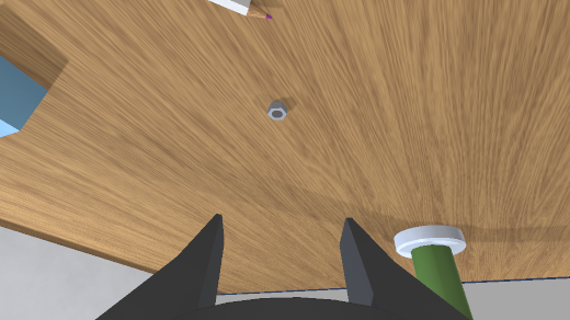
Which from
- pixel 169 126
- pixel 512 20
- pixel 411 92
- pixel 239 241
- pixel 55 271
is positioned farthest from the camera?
pixel 55 271

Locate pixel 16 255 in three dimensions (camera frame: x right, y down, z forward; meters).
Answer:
(-0.548, 0.196, 0.585)

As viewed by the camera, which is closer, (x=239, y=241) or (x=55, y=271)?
(x=239, y=241)

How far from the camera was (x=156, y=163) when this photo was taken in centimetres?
29.4

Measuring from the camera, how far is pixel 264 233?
0.45 meters

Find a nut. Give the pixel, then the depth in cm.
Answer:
(275, 113), 22.5 cm

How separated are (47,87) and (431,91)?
278mm

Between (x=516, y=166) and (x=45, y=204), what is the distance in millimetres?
550

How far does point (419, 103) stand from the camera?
0.22 m

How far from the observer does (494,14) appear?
16.0 centimetres

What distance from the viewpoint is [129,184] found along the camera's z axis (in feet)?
1.09

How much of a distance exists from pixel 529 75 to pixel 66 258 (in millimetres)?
863

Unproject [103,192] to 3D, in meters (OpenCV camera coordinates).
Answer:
(-0.222, 0.039, 0.350)

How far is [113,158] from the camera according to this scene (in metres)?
0.29

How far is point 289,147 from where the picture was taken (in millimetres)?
265

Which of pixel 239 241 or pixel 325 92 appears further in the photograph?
pixel 239 241

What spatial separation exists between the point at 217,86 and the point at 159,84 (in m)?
0.04

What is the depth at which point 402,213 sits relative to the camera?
376 mm
